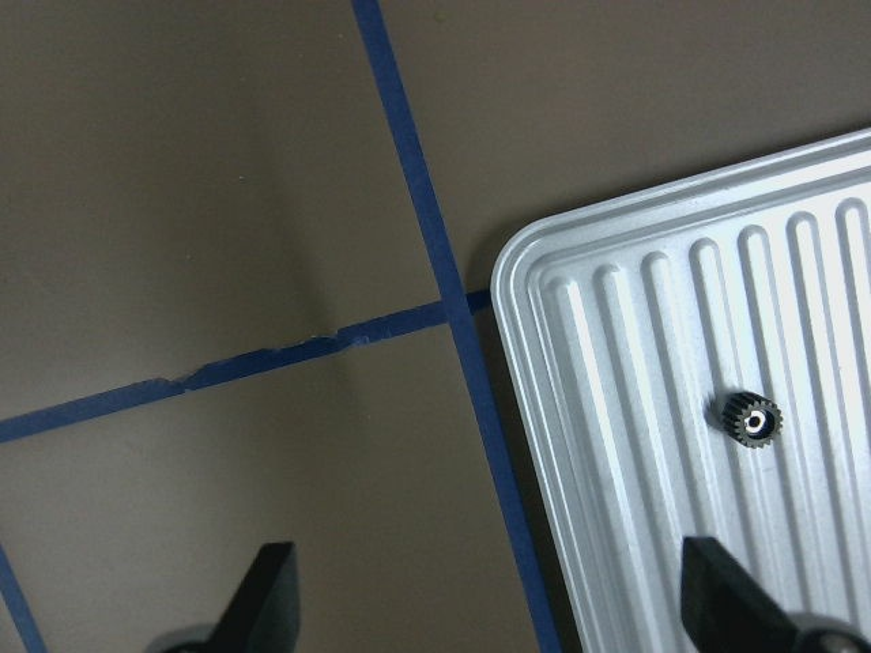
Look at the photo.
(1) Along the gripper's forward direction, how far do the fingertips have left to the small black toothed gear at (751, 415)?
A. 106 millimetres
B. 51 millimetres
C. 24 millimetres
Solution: A
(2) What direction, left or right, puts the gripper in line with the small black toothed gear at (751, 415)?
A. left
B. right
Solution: B
